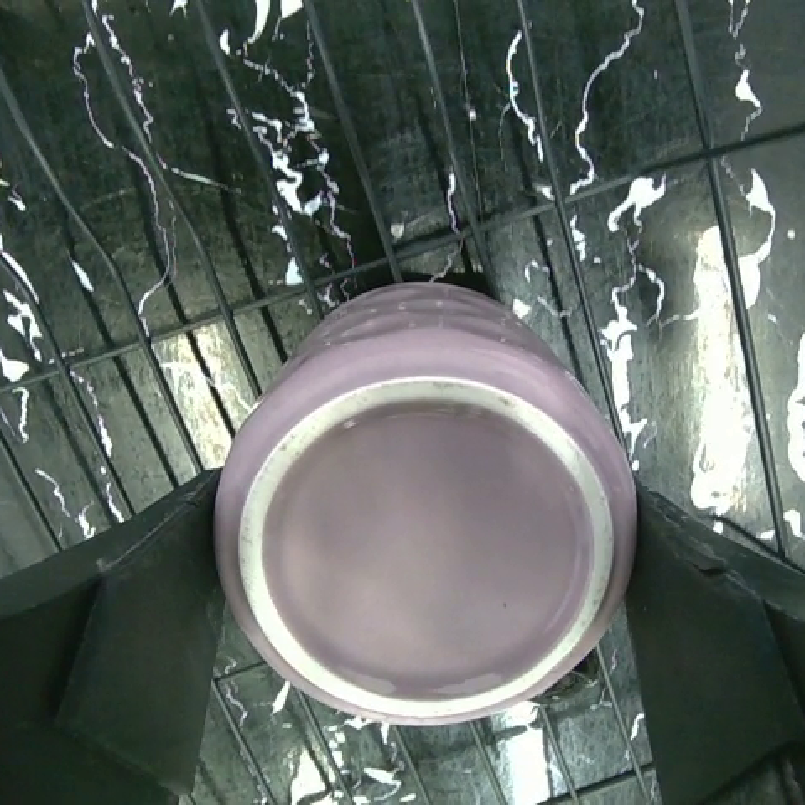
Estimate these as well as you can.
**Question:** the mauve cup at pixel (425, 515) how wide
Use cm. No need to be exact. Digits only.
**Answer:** 8

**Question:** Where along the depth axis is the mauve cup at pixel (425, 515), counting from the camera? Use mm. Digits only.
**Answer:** 121

